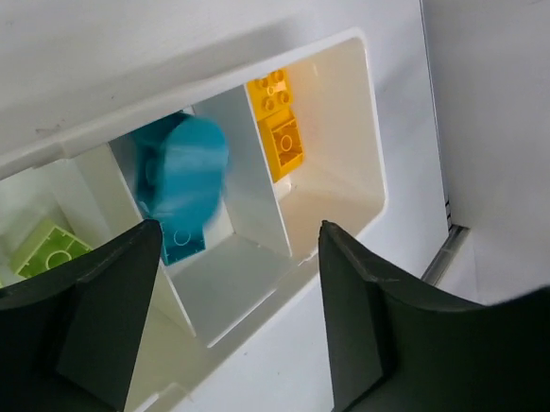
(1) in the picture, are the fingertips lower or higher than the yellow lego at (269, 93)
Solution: Lower
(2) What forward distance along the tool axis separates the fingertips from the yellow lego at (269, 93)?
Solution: 0.136 metres
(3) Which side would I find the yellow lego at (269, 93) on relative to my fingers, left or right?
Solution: Right
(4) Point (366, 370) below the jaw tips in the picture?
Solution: Yes
